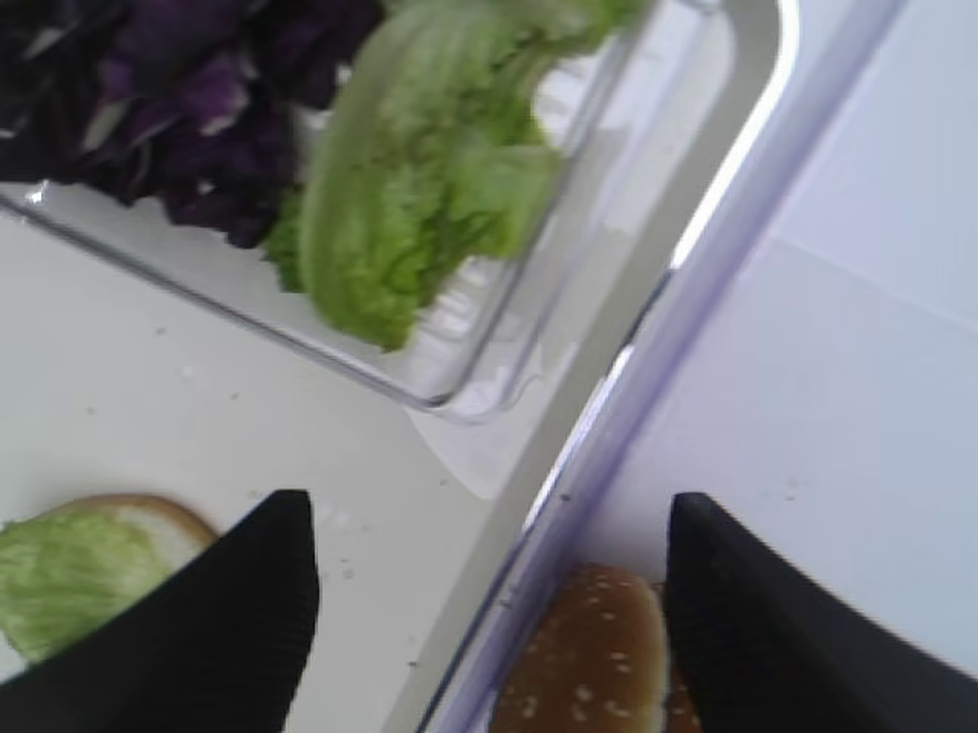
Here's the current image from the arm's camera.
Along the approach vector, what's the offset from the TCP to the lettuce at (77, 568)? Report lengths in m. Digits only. 0.109
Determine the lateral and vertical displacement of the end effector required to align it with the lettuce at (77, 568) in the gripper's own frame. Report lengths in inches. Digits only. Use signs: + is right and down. -5.5, 3.5
